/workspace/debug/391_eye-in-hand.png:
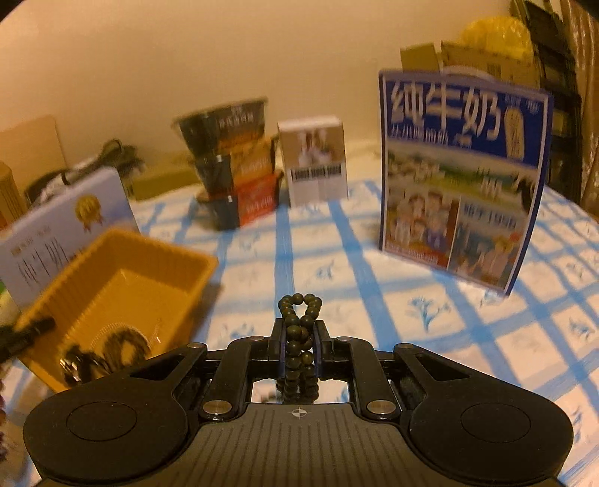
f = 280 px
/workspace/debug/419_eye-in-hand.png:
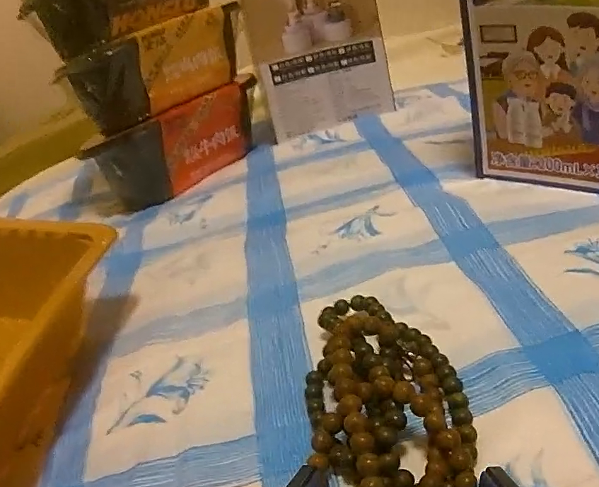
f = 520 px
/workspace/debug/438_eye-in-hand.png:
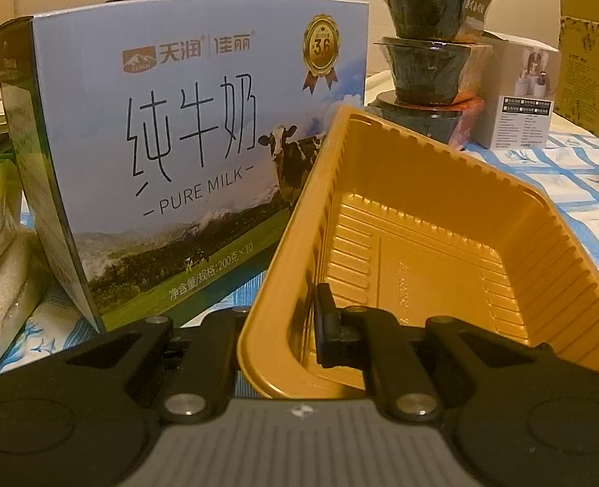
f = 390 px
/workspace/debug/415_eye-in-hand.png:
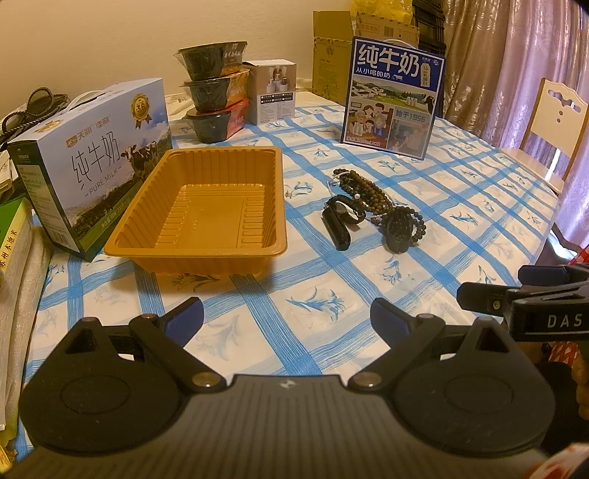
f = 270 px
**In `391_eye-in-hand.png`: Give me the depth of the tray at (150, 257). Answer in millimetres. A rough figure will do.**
397 millimetres

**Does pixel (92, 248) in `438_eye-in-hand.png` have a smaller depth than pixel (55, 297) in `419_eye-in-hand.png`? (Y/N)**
Y

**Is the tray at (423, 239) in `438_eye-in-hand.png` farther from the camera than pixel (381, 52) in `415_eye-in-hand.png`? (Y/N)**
N

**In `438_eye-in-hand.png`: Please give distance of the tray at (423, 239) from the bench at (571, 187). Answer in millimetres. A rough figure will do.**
329 millimetres

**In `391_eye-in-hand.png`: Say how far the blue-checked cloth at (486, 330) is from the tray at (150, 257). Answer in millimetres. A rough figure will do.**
490 millimetres

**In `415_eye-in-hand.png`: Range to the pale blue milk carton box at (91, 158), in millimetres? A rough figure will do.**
303 millimetres

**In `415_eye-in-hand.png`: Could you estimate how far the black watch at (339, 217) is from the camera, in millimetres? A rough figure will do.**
408 millimetres

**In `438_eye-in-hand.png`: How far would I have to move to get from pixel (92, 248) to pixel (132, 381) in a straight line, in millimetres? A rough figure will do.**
136 millimetres

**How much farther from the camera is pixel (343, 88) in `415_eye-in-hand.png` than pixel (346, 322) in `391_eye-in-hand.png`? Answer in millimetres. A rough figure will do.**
628 millimetres

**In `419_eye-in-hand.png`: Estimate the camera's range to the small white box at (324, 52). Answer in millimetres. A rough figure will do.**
532 millimetres

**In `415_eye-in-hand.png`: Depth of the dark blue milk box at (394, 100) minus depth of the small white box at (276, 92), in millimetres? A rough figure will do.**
-153 millimetres

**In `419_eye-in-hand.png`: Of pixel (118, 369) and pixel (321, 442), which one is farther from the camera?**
Pixel (118, 369)

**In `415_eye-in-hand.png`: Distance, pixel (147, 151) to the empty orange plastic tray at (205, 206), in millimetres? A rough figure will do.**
151 millimetres

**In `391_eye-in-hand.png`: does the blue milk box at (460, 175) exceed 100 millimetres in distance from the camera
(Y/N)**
Y

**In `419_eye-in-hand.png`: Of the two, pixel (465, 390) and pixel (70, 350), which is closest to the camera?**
Pixel (465, 390)

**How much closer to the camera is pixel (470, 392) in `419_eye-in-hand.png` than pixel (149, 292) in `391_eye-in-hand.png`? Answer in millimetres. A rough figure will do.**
199 millimetres

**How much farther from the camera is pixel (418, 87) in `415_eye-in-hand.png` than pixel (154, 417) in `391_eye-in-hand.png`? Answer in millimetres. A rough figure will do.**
479 millimetres

